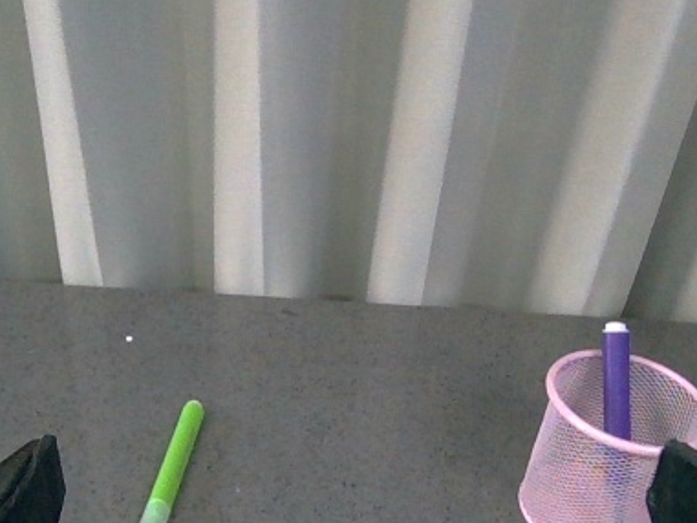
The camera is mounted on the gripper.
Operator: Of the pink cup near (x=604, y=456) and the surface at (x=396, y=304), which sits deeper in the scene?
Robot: surface at (x=396, y=304)
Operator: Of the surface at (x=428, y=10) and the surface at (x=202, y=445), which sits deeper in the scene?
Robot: surface at (x=428, y=10)
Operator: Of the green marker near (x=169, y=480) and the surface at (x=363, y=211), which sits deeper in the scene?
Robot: surface at (x=363, y=211)
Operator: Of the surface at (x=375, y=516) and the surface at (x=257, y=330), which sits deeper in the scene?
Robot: surface at (x=257, y=330)
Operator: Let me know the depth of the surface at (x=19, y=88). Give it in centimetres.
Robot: 60.5
